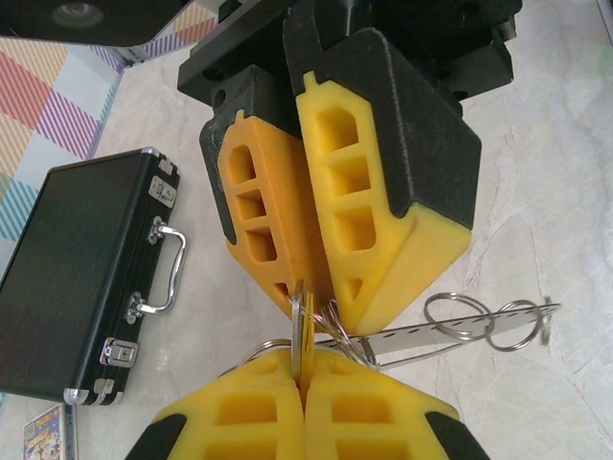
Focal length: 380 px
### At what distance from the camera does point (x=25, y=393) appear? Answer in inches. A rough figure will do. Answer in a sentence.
As far as I can tell, point (x=25, y=393) is 15 in from the camera.

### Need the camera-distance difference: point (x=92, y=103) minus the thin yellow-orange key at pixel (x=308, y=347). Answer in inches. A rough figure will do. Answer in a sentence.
Point (x=92, y=103) is farther from the camera than the thin yellow-orange key at pixel (x=308, y=347) by 24 in.

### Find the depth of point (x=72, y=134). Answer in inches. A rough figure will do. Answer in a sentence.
From the lens, point (x=72, y=134) is about 25 in away.

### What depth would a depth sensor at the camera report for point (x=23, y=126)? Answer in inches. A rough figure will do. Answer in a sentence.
Measured from the camera, point (x=23, y=126) is 23 in away.

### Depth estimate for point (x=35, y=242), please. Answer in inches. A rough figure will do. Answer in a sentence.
Point (x=35, y=242) sits 19 in from the camera.

